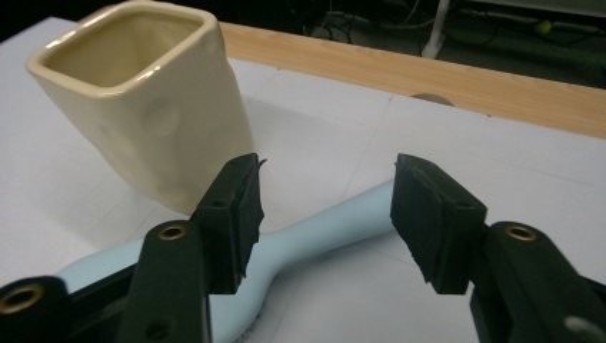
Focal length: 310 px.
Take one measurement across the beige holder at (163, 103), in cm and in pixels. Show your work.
True size ~ 9.4 cm
Edges: (96, 147), (221, 34)
Apparent size = sqrt((221 - 96)**2 + (147 - 34)**2) = 169 px
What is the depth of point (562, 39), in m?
1.445
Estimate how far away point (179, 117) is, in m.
0.159
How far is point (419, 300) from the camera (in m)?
0.169
